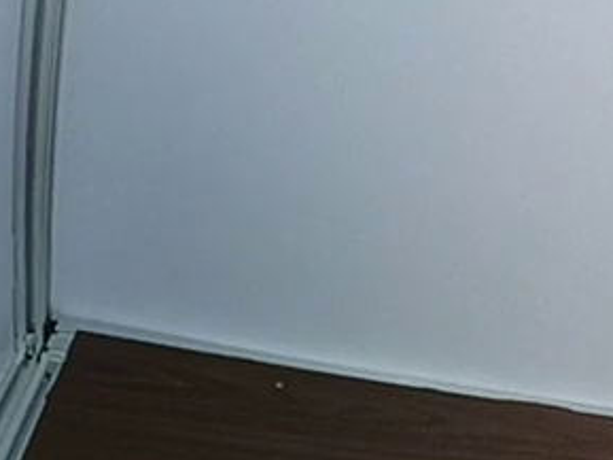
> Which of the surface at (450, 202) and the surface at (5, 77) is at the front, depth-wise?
The surface at (5, 77).
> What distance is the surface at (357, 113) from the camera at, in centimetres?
About 60.9 centimetres.
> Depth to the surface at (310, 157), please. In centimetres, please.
About 62.6 centimetres.
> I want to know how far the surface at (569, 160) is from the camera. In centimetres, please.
About 62.4 centimetres.
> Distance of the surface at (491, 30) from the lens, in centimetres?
About 57.9 centimetres.
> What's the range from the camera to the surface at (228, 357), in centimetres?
About 67.5 centimetres.
